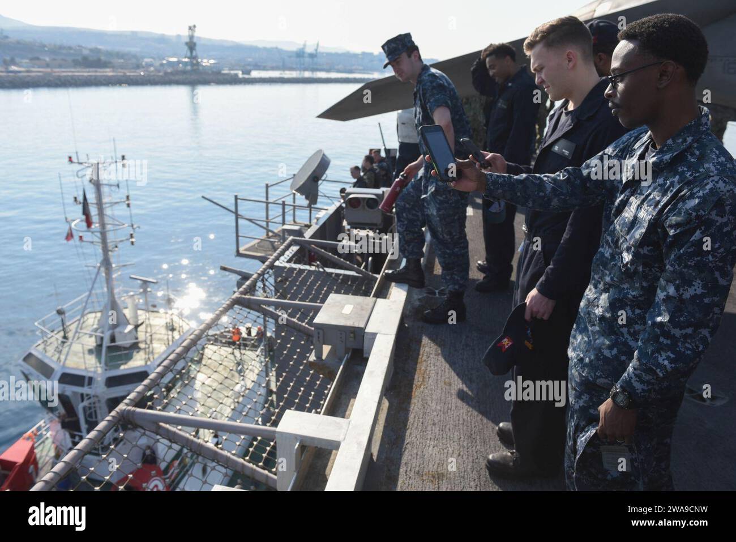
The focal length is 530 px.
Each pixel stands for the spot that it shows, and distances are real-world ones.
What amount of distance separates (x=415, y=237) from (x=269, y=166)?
60.2m

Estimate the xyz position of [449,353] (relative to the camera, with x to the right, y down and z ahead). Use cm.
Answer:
(66, 67, 430)

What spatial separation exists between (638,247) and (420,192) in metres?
3.17

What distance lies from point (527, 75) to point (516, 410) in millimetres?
2877

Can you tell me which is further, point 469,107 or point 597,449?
point 469,107

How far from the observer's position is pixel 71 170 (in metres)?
57.0

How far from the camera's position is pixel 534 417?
9.33 ft

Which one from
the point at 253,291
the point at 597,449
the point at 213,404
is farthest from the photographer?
the point at 213,404

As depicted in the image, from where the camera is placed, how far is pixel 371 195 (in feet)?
29.5

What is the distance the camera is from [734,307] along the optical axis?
516 cm

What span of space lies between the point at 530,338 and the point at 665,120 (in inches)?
50.0

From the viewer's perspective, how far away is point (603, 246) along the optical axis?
210 centimetres

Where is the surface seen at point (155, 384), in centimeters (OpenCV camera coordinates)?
(-133, 71, 332)

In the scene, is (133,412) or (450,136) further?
(450,136)

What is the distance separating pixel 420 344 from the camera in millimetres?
4430

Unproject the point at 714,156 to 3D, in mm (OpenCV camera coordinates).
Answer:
(1117, -369, 1711)

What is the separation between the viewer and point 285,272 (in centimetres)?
905

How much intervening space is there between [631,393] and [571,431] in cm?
42

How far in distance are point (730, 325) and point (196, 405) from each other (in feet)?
69.0

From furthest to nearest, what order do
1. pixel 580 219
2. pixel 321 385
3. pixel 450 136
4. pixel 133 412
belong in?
pixel 321 385, pixel 450 136, pixel 133 412, pixel 580 219

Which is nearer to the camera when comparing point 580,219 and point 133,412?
point 580,219

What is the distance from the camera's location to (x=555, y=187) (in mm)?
2320

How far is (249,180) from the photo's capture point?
186 ft
